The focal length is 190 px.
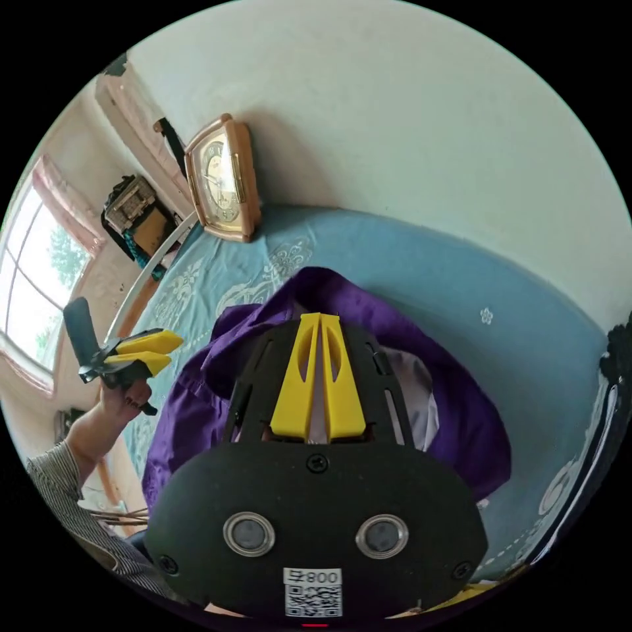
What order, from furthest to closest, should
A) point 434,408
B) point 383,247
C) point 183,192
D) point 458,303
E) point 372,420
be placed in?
point 183,192
point 383,247
point 458,303
point 434,408
point 372,420

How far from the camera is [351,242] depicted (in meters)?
0.384

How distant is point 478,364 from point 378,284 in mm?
214

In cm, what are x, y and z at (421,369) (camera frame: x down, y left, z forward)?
(6.8, -14.5, 23.4)

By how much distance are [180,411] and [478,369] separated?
55.1cm

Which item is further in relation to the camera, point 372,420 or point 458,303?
point 458,303

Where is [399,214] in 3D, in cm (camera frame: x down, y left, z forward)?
(-24.8, -18.6, 36.6)

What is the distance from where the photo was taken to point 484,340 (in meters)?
0.216

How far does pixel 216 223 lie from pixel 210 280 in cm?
30.1

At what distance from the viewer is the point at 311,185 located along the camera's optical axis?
0.434 m

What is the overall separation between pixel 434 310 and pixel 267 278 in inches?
14.16

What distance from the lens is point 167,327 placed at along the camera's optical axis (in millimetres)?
507

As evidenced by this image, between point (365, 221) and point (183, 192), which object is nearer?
point (365, 221)

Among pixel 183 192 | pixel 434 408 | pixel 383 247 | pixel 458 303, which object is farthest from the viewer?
pixel 183 192

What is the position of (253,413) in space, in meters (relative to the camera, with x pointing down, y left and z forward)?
(0.035, 0.025, 0.062)

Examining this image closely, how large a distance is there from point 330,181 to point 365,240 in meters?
0.195

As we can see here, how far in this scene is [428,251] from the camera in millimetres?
311

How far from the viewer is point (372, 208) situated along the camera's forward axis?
0.398m

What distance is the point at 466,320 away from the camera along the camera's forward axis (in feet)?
0.782

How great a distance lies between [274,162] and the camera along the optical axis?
0.407 metres

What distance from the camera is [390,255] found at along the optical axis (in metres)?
0.336

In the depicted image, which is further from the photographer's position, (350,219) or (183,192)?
(183,192)

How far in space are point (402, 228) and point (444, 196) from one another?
117 mm
